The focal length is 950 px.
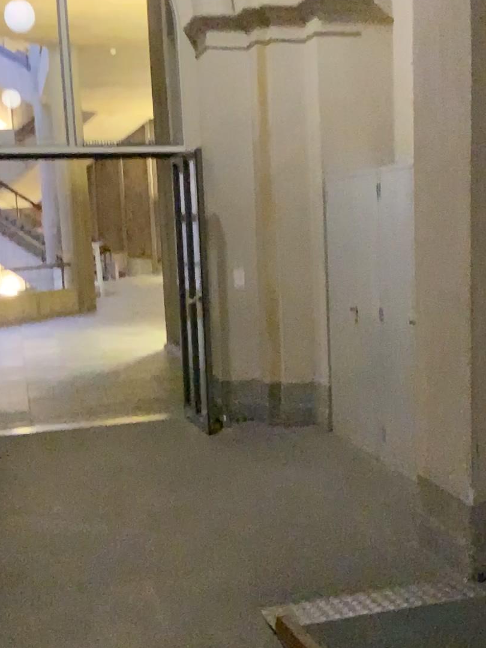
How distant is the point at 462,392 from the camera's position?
13.6 ft

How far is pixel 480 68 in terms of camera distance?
3919mm

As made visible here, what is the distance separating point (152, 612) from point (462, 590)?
4.26ft

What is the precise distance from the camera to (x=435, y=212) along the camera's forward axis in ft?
13.3

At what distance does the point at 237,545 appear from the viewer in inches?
181

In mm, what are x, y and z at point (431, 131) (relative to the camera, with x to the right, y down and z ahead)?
(798, -818, 4026)

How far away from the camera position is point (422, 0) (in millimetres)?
4028

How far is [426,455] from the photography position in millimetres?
4416

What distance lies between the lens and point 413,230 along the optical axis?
4.14 meters

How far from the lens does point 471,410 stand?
13.6ft

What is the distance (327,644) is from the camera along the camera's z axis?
3320 mm

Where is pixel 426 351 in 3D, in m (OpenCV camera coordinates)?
(0.82, 0.12, 4.22)

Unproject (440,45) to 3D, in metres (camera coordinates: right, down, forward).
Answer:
(0.82, -1.16, 3.96)
